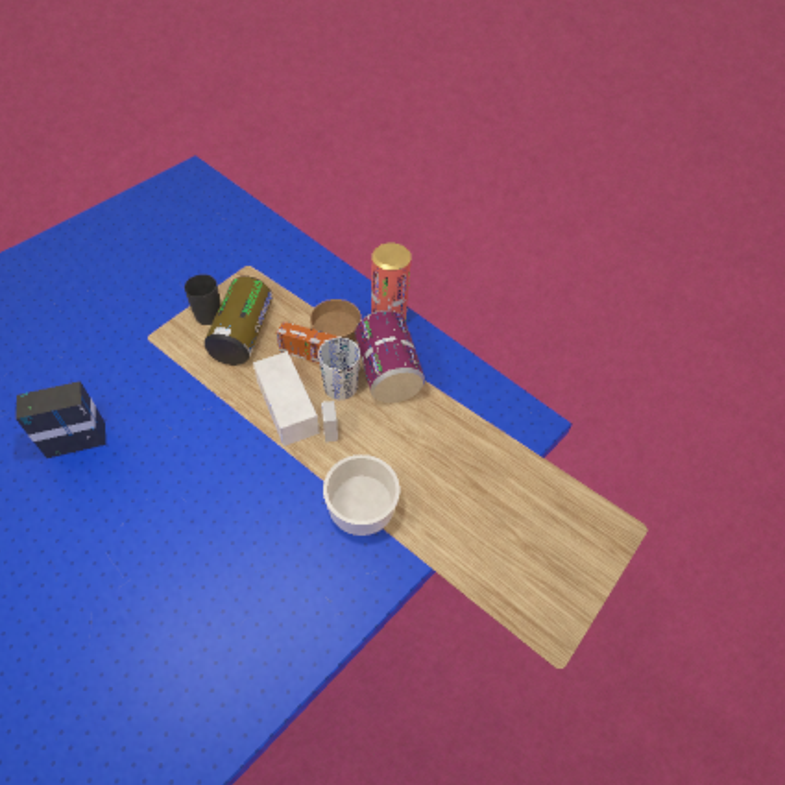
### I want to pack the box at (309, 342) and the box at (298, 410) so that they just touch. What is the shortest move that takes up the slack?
2.5 cm.

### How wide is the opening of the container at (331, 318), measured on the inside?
7.1 cm.

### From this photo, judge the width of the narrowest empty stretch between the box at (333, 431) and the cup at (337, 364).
3.3 cm.

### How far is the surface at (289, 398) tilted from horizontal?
0 degrees.

